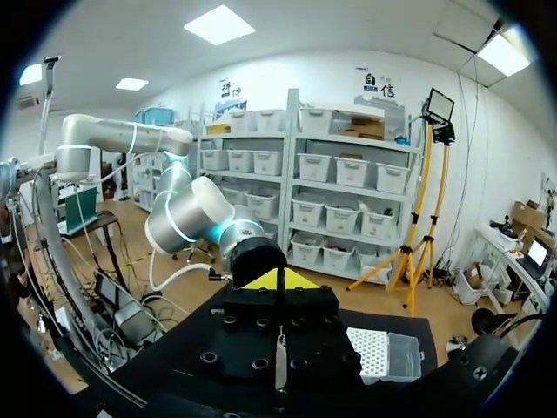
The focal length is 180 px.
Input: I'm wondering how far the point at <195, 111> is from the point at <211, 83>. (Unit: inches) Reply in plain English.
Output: The 3D distance between the point at <211, 83> and the point at <195, 111> comes to 22 inches.
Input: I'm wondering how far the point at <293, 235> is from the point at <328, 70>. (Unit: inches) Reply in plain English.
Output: The 3D distance between the point at <328, 70> and the point at <293, 235> comes to 77 inches.
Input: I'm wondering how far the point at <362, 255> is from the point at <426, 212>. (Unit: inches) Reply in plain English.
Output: The 3D distance between the point at <426, 212> and the point at <362, 255> comes to 35 inches.
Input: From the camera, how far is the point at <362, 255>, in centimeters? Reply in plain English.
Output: Measured from the camera, the point at <362, 255> is 165 centimeters away.
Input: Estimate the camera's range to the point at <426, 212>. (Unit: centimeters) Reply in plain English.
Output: Measured from the camera, the point at <426, 212> is 157 centimeters away.
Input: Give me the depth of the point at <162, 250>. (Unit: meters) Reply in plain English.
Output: The point at <162, 250> sits 0.29 meters from the camera.
